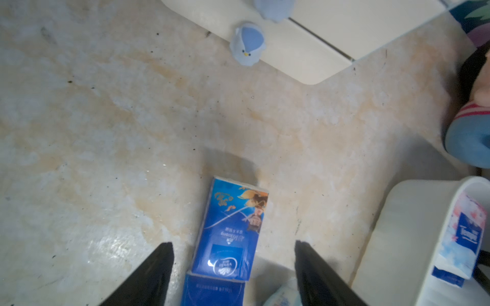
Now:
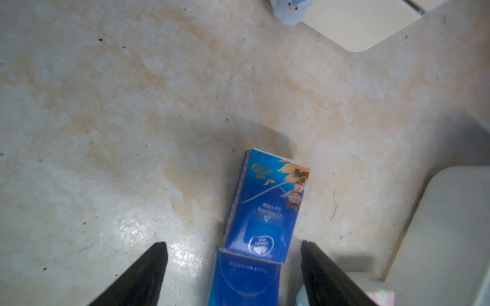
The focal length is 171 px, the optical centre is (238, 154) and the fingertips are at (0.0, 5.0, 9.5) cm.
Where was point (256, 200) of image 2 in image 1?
[219, 225]
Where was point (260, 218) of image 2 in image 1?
[223, 242]
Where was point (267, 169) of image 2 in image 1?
[228, 197]
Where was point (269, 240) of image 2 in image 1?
[232, 261]
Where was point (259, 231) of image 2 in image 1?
[223, 254]
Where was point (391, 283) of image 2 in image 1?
[358, 286]
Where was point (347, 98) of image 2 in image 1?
[305, 124]
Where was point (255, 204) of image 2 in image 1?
[218, 229]
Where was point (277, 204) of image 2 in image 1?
[239, 228]
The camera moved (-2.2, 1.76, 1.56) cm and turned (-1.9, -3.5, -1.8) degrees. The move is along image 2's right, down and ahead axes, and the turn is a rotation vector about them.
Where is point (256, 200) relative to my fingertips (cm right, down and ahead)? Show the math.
Match in image 1: (219, 225)
Lens distortion: small
Without the rotation = (219, 225) rotated by (1.9, 3.5, 1.8) degrees = (228, 218)
Shift in x = 228 − 256 = -28 px
Pixels from centre = 228 − 238 = -10 px
Depth = (focal length × move right − pixels from centre × move ahead) ÷ shift = (171 × (-2.2) − (-10) × 1.56) ÷ (-28) = (-376.2 − (-15.6)) ÷ (-28) = -360.6 ÷ (-28) = 12.9 cm
Right of the camera ≈ 1.4 cm
Down from the camera ≈ 3.3 cm
From the fingertips = (right, down, depth) − fingertips = (1.4, 3.3, 12.9) − (0.0, 5.0, 9.5) = (1.4, -1.7, 3.4) cm
Would closing now pinch that exact spot? no
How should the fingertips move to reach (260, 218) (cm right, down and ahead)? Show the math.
Match in image 1: (223, 242)
Lens distortion: small
Without the rotation = (223, 242) rotated by (1.9, 3.5, 1.8) degrees = (231, 234)
Shift in x = 231 − 260 = -29 px
Pixels from centre = 231 − 238 = -7 px
Depth = (focal length × move right − pixels from centre × move ahead) ÷ shift = (171 × (-2.2) − (-7) × 1.56) ÷ (-29) = (-376.2 − (-10.92)) ÷ (-29) = -365.28 ÷ (-29) = 12.6 cm
Right of the camera ≈ 1.6 cm
Down from the camera ≈ 4.5 cm
From the fingertips = (right, down, depth) − fingertips = (1.6, 4.5, 12.6) − (0.0, 5.0, 9.5) = (1.6, -0.5, 3.1) cm
Would closing now pinch that exact spot? no
